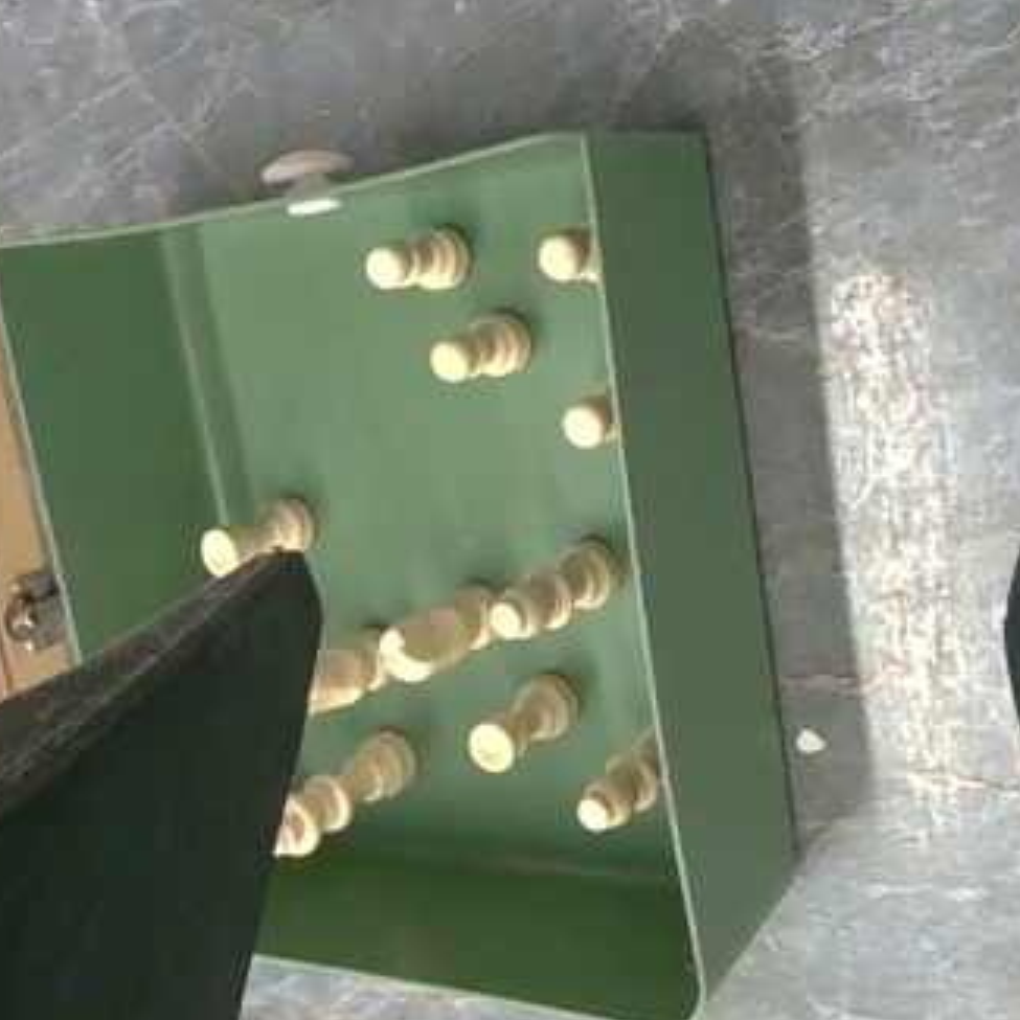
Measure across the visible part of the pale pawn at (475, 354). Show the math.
Physical span ≈ 2.5 cm
Edges: (438, 374), (527, 329)
Apparent span = √((527 − 438)² + (374 − 329)²) = 100 px
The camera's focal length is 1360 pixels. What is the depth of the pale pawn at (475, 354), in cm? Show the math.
Distance from the camera = focal length × physical span ÷ apparent span = 1360 × 2.5 ÷ 100 = 34.0 cm
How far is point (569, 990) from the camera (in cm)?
31.9
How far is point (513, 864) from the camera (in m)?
0.38
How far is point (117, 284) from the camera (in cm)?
38.3
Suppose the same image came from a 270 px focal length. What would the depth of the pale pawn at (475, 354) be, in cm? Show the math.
Distance from the camera = focal length × physical span ÷ apparent span = 270 × 2.5 ÷ 100 = 6.8 cm
